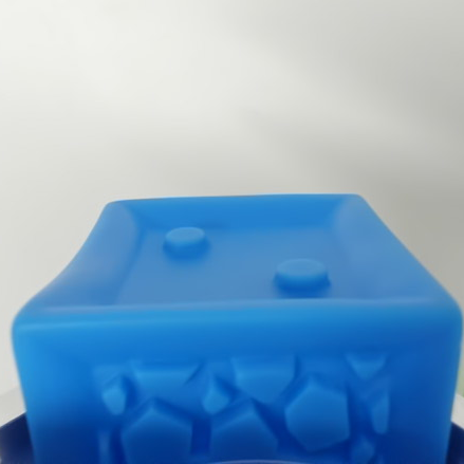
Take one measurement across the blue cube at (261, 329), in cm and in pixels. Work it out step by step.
Actual span ≈ 5.8 cm
Opposite edges: (14, 329), (461, 329)
Span in pixels = 461 - 14 = 447 px
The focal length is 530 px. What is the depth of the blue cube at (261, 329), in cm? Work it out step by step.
Distance = focal length · actual span / span in pixels = 530 · 5.8 / 447 = 6.9 cm
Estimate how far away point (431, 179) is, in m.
0.251
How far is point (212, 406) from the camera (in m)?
0.071
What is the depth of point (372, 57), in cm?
23.6
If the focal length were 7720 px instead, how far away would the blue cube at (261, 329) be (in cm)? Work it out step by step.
Distance = focal length · actual span / span in pixels = 7720 · 5.8 / 447 = 100.2 cm
